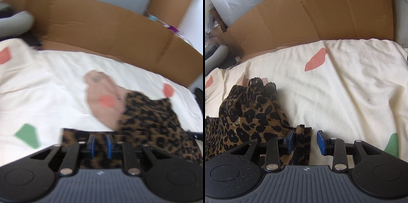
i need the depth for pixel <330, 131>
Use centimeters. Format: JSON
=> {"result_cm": 15.2}
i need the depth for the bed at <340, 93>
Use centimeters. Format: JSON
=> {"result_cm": 17.4}
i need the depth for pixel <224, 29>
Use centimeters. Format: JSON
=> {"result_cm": 45.2}
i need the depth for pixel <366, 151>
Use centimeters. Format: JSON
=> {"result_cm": 7.3}
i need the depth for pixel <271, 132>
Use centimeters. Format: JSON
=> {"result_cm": 14.4}
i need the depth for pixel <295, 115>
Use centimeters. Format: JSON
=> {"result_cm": 19.0}
